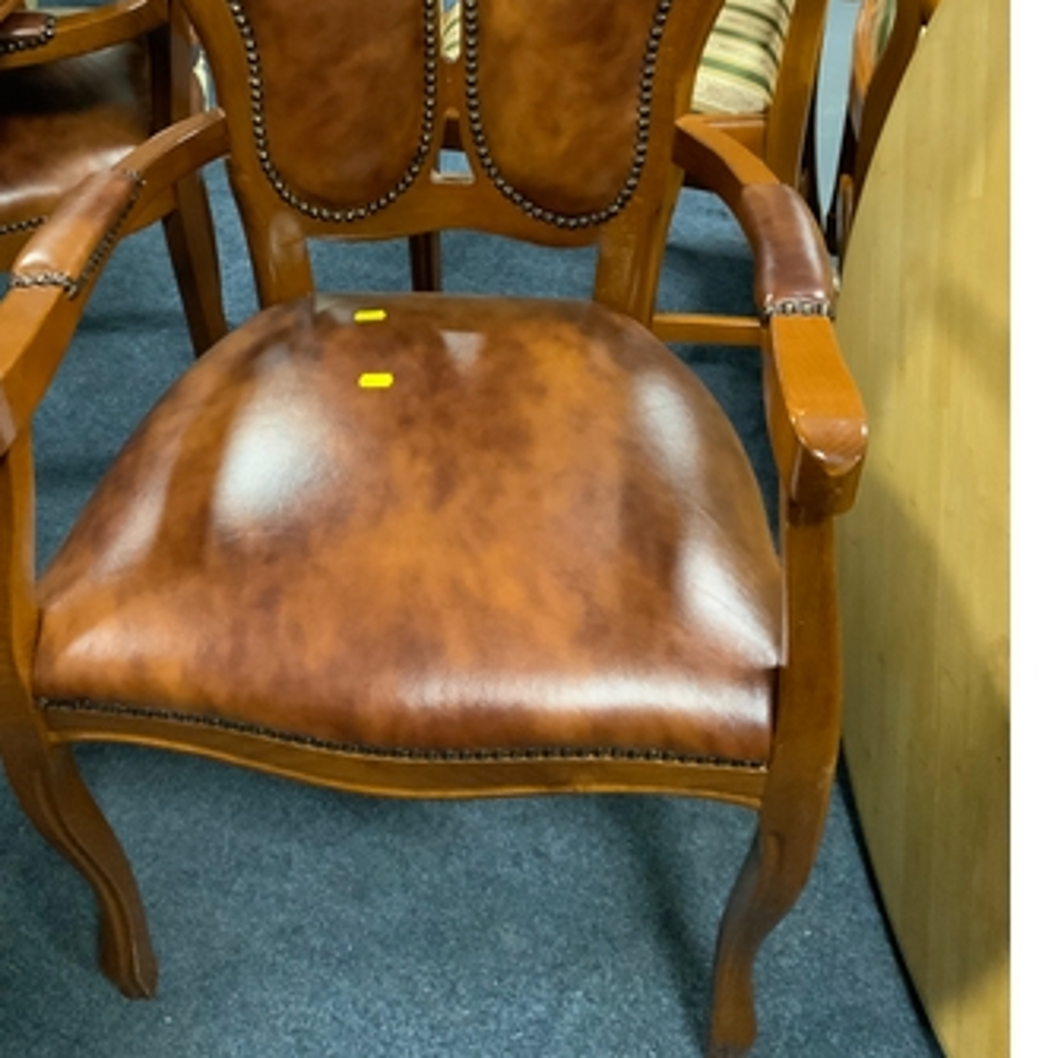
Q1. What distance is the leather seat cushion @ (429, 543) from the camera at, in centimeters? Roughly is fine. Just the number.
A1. 157

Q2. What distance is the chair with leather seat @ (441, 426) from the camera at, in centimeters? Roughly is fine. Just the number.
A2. 167

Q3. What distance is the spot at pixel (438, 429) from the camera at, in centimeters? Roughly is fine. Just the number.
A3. 167

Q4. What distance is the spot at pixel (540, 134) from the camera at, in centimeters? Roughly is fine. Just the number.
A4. 177

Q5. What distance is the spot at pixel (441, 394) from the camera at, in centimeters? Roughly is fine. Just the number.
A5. 170

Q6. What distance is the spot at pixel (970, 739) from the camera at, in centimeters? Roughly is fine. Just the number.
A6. 168

